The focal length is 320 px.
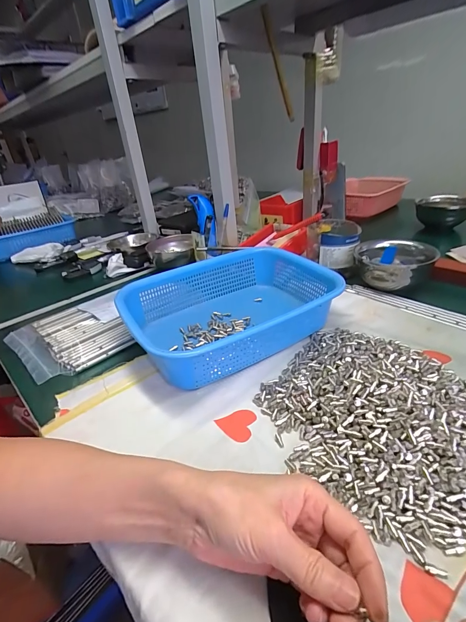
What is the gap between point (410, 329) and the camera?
1.430 feet

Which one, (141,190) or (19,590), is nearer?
(19,590)

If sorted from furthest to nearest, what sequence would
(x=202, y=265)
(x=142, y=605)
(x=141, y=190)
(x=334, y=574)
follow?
1. (x=141, y=190)
2. (x=202, y=265)
3. (x=142, y=605)
4. (x=334, y=574)

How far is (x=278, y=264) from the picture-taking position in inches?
21.46

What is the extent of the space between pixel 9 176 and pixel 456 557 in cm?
248.8

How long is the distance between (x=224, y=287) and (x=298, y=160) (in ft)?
1.57

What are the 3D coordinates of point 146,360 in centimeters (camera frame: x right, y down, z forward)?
(-11.7, 6.8, 43.6)

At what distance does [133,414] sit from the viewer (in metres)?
0.35

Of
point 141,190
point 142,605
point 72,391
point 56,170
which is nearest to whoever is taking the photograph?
point 142,605

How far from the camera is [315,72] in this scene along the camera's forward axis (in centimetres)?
69.5

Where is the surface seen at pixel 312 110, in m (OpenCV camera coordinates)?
(0.176, -0.441, 0.704)

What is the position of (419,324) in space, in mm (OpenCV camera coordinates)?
(254, 18, 435)

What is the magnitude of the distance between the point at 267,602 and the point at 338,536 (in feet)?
0.21

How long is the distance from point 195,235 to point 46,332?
317mm

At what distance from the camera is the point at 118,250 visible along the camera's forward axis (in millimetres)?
784

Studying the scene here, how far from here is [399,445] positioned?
27.0 centimetres

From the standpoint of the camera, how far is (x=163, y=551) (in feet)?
0.75

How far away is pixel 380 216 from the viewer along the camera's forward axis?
0.93 metres

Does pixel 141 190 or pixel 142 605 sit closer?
pixel 142 605

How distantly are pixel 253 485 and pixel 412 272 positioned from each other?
1.389ft

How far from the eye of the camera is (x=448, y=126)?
3.890 ft

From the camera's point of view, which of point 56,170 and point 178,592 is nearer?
point 178,592

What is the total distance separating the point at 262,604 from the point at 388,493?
0.390 ft
